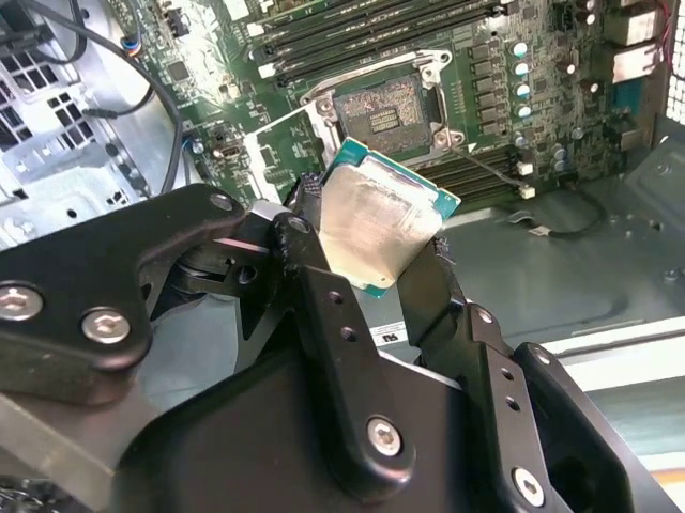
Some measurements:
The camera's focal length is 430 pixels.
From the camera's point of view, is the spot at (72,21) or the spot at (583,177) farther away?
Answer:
the spot at (583,177)
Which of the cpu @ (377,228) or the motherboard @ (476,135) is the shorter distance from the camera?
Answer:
the cpu
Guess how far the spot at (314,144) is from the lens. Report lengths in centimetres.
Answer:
30.7 centimeters
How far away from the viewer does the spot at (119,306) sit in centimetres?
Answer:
6.4 centimeters
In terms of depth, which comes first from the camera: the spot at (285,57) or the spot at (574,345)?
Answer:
the spot at (574,345)
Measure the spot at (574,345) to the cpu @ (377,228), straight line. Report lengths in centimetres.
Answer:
13.4 centimeters
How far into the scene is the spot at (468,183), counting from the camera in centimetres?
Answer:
32.0 centimeters
